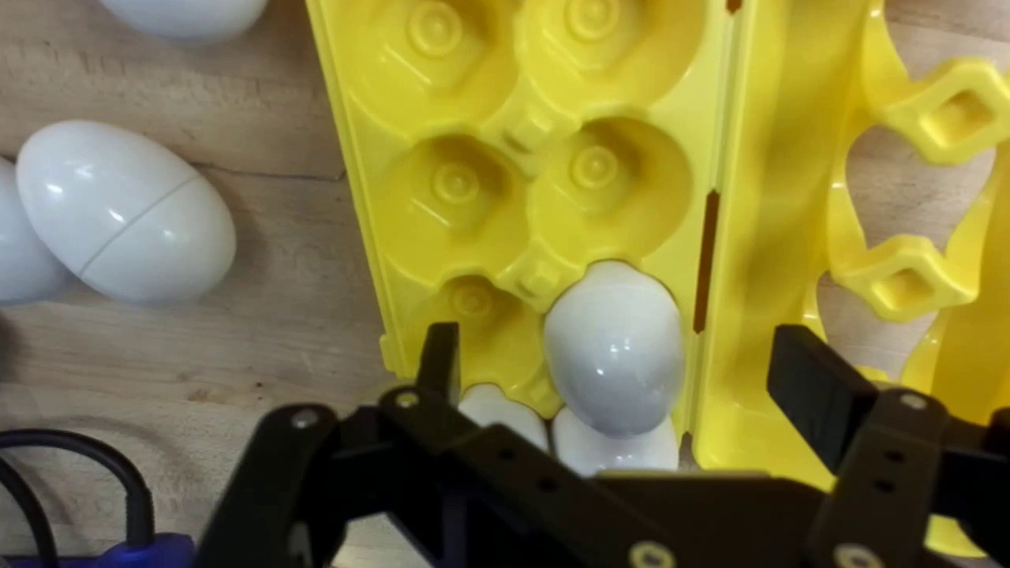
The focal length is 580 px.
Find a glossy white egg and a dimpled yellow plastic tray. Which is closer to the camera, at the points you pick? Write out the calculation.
Glossy white egg: at (611, 326), depth: about 17.3 cm
Dimpled yellow plastic tray: at (538, 125), depth: about 15.3 cm
Compare the depths: 15.3 < 17.3
Closer: dimpled yellow plastic tray
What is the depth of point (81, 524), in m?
0.28
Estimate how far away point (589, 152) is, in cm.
18.9
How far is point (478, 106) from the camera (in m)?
0.16
